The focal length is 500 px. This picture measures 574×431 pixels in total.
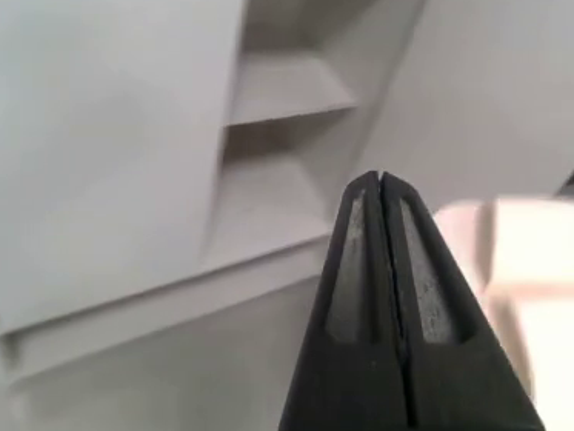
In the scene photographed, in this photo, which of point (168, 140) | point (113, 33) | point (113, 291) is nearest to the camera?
point (113, 33)

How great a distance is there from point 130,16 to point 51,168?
10.9 centimetres

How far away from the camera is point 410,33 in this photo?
43.3 centimetres

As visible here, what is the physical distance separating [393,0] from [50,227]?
327 mm

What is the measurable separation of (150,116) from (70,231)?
4.09 inches

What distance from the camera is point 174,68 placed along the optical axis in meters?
0.336

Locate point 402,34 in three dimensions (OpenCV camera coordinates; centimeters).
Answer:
(10.2, -15.9, 43.2)

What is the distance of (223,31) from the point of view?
338mm

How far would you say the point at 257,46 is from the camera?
0.504m

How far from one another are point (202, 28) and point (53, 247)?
187mm

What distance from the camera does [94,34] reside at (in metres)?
0.294

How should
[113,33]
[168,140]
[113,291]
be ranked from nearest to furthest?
1. [113,33]
2. [168,140]
3. [113,291]

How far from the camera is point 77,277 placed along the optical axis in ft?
1.355

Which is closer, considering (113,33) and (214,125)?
(113,33)

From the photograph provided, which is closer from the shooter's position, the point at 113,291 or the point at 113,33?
the point at 113,33

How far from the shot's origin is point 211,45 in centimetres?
34.0

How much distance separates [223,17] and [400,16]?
174 mm

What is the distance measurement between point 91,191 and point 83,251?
5.9cm

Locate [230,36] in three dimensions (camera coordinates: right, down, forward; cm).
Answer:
(-3.8, -12.1, 34.2)

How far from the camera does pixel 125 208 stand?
0.391 meters

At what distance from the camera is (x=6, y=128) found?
30.1 cm

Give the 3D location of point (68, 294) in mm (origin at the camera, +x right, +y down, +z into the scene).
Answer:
(-173, 63, 421)
